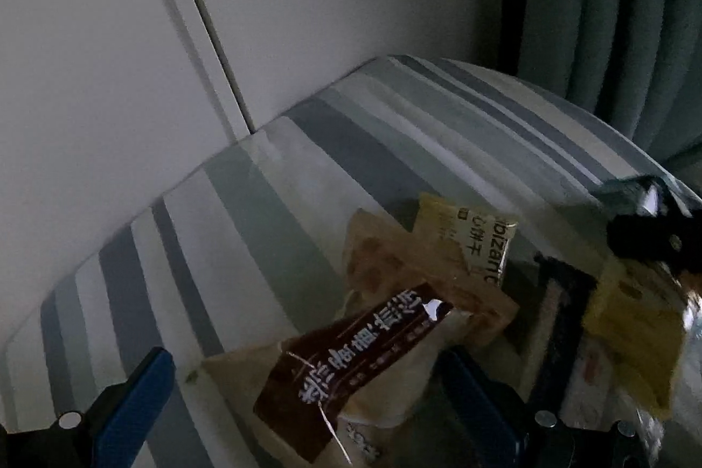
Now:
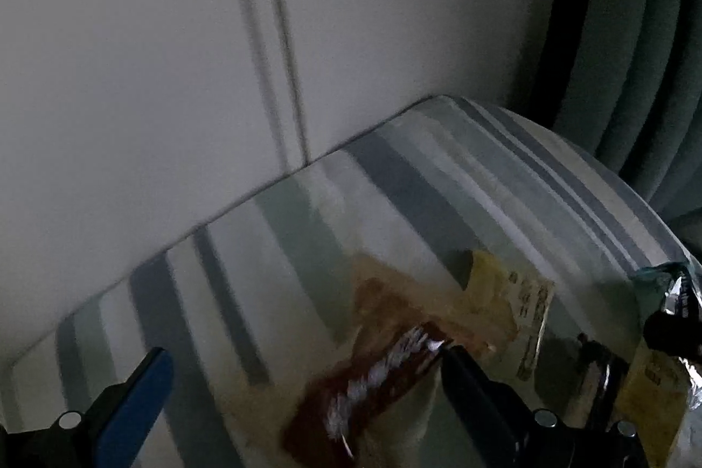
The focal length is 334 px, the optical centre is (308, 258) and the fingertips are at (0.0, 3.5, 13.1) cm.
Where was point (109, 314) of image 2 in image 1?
[84, 290]
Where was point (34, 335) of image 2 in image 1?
[22, 317]
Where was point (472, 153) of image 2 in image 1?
[408, 99]
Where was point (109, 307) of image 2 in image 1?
[84, 283]
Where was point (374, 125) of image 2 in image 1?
[319, 90]
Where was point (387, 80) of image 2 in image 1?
[328, 50]
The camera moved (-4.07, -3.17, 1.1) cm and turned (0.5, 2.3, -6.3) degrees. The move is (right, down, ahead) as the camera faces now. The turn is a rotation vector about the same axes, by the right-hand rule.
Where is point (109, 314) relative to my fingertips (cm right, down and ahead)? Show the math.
Same point in image 1: (84, 290)
Lens distortion: too large to triangulate
Depth: about 18.0 cm
Right of the camera: about -12.5 cm
Down from the camera: about 3.5 cm
Offset = (right, down, depth) - fingertips = (-12.5, 3.5, 18.0) - (0.0, 3.5, 13.1) = (-12.5, 0.0, 4.9) cm
Would the fingertips close on that exact spot? no
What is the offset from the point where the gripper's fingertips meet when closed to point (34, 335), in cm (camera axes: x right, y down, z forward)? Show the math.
Same point in image 1: (22, 317)
Lens distortion: too large to triangulate
Depth: about 16.5 cm
Right of the camera: about -18.6 cm
Down from the camera: about 5.2 cm
Offset = (right, down, depth) - fingertips = (-18.6, 5.2, 16.5) - (0.0, 3.5, 13.1) = (-18.6, 1.7, 3.4) cm
Would the fingertips close on that exact spot? no
